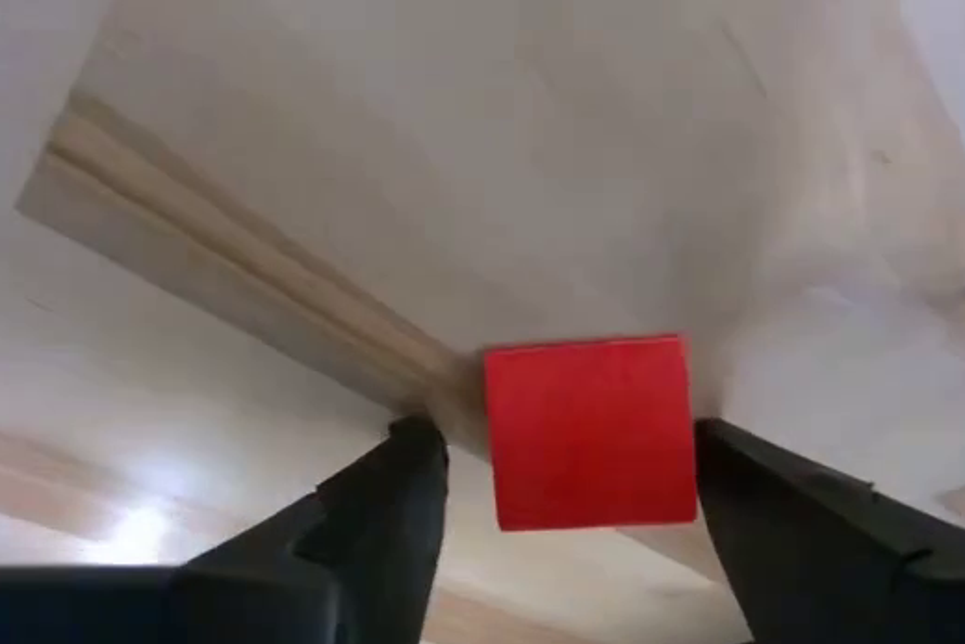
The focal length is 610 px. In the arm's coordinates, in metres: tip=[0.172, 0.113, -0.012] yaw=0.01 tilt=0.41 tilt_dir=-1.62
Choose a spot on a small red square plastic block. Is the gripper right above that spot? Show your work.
Small red square plastic block: at (589, 431)
Going straight down, the gripper lands at: (580, 439)
Gap right in the image ~ 0.000 m
Gap up in the image ~ 0.016 m
Image right, in the arm's axes = (cos(yaw), sin(yaw)) = (cos(0.01), sin(0.01)) = (1.000, 0.010)
Image up, in the arm's axes = (-sin(yaw), cos(yaw)) = (-0.010, 1.000)
Move = gap right * image right + gap up * image up = 0.000 * (1.000, 0.010) + 0.016 * (-0.010, 1.000) = (0.000, 0.016) m
New position = tip + move = (0.172, 0.113) + (0.000, 0.016) = (0.172, 0.129) m
Distance to move = sqrt(0.000**2 + 0.016**2) = 0.016 m
Lined up (within 0.02 m)? 0.016 < 0.02, so yes
